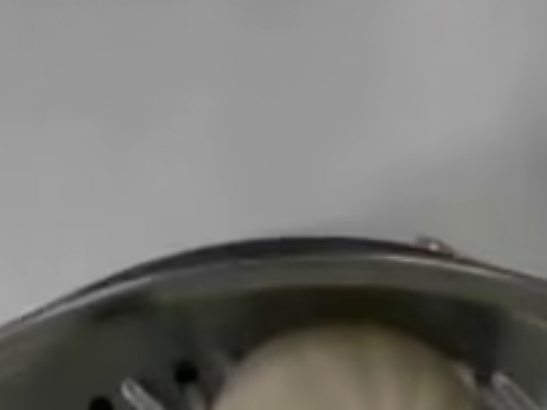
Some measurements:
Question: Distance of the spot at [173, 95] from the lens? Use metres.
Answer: Maybe 0.392 m.

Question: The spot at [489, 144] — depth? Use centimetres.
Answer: About 39.5 cm from the camera.

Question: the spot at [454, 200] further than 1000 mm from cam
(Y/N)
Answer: N.

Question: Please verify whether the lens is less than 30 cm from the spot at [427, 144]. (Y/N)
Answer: N.

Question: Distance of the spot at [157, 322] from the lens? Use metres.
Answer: I'd estimate 0.231 m.

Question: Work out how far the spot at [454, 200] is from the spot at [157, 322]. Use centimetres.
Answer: I get 20.0 cm.

